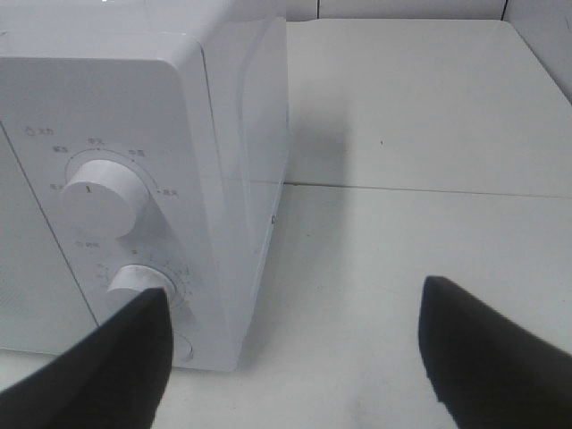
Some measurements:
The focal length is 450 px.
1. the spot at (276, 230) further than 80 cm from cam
no
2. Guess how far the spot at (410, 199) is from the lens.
51.3 cm
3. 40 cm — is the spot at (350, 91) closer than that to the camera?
no
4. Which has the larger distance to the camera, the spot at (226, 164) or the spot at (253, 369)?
the spot at (253, 369)
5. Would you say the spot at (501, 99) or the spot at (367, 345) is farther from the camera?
the spot at (501, 99)
